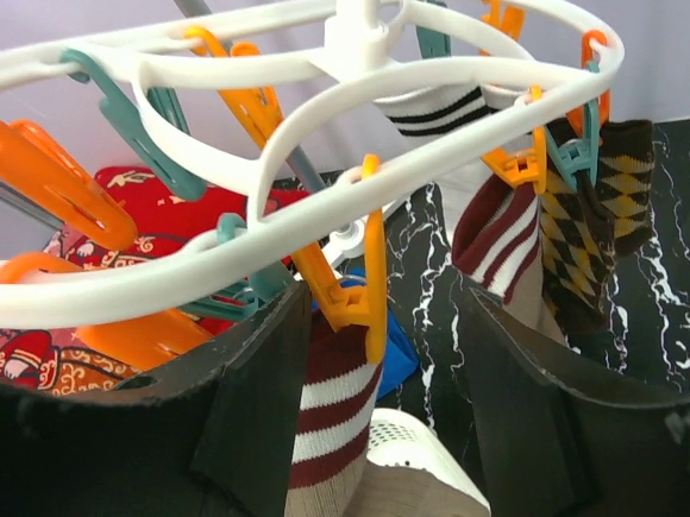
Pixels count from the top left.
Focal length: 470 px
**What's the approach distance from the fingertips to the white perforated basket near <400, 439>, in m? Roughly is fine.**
0.08 meters or so.

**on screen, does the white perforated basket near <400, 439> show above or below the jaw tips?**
The white perforated basket near <400, 439> appears below the jaw tips in the photo.

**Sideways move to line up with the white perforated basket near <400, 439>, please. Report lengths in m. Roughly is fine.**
About 0.02 meters to the right, I think.

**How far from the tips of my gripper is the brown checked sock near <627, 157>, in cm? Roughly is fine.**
20 centimeters in a straight line.

